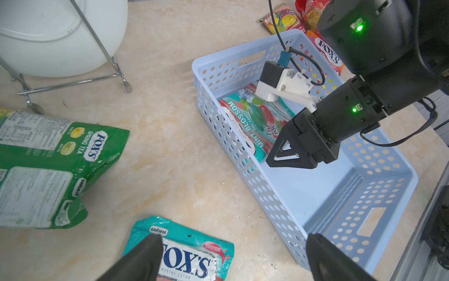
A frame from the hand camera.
forward gap from the fingertips along the tool axis to the crumpled green bag near 48,158 = 0.10 meters.
horizontal and vertical fingertip correction for the teal bag near 187,258 = Left: 0.05 meters; down: 0.11 meters.
the teal bag near 187,258 along-axis offset from the gripper tips = 0.05 meters.
TCP to the basket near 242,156 along tool axis = 0.13 meters.
left or right from the fingertips to the basket = Right.
the crumpled green bag near 48,158 left-right offset from the jaws = Left: 0.22 meters.
